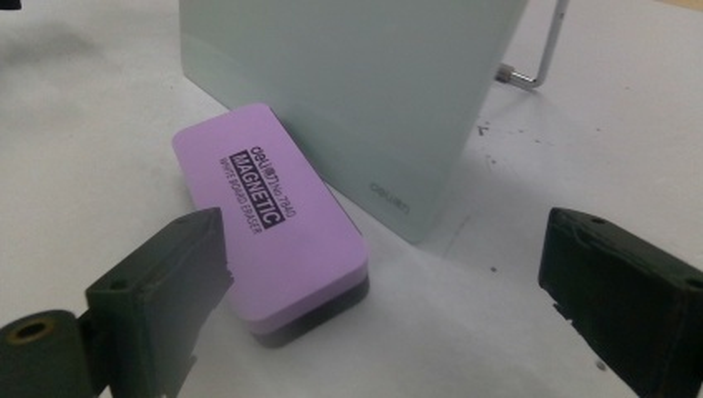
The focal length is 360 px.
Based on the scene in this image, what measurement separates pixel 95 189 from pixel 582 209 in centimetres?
24.5

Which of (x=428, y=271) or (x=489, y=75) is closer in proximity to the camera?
(x=489, y=75)

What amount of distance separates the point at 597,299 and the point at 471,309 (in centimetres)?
6.8

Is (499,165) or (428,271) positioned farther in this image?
(499,165)

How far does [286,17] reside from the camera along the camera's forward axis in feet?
0.553

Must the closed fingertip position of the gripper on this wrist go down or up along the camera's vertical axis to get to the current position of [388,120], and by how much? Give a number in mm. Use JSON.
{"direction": "up", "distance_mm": 38}

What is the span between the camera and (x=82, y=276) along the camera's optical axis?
0.516 feet

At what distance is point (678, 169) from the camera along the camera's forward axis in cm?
17.8

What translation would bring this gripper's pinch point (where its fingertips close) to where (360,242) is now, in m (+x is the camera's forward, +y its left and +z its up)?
(0.019, 0.005, -0.010)

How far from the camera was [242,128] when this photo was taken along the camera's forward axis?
0.566 ft

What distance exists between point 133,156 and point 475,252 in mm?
191

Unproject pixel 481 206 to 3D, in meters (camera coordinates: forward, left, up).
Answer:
(0.170, -0.062, -0.004)

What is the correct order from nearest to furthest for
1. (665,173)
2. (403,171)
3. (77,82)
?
(403,171)
(665,173)
(77,82)

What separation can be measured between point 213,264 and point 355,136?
0.312 feet

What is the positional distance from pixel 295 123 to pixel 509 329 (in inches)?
5.35

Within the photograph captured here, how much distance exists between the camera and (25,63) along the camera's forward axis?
0.926 feet

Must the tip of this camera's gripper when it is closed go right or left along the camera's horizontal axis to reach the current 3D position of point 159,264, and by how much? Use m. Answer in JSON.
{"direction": "left", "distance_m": 0.044}

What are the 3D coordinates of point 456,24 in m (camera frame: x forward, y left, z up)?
(0.116, -0.034, 0.057)

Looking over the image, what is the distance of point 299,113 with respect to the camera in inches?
7.23

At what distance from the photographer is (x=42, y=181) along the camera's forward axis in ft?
0.646

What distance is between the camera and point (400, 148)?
147mm

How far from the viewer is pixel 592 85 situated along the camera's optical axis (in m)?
0.225

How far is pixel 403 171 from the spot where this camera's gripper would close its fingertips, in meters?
0.044

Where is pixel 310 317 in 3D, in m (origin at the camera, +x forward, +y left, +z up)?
(0.141, 0.016, -0.047)

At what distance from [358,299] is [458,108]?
82 mm

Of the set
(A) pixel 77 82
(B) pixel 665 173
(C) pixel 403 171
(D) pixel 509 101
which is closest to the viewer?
(C) pixel 403 171

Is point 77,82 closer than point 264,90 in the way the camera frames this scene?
No
